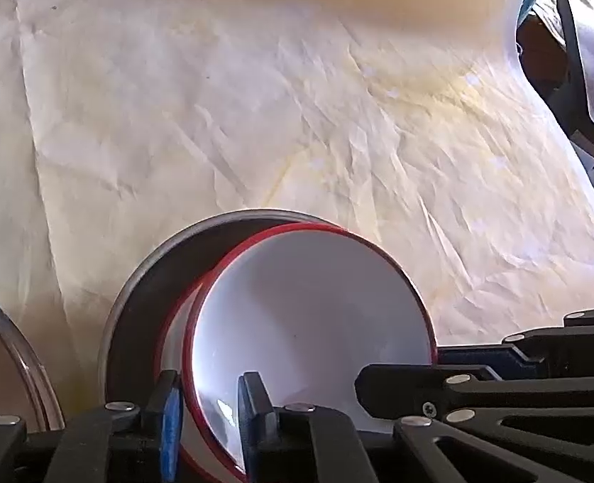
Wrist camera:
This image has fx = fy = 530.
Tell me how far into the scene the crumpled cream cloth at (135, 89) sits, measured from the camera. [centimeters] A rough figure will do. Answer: 26 cm
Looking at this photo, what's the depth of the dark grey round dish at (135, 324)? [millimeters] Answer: 165 mm
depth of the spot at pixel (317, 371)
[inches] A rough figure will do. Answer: 7 in
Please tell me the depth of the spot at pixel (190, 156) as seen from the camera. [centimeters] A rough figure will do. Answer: 25 cm
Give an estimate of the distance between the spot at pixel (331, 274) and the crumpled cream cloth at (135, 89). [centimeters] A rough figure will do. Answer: 16 cm
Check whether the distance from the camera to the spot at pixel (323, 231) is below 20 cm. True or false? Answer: true
